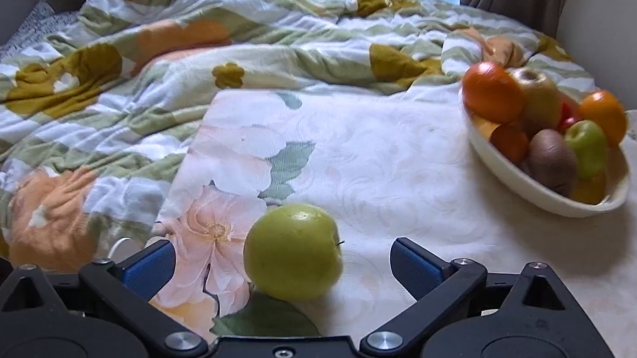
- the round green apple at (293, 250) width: 5 cm
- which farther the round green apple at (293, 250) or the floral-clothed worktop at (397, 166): The floral-clothed worktop
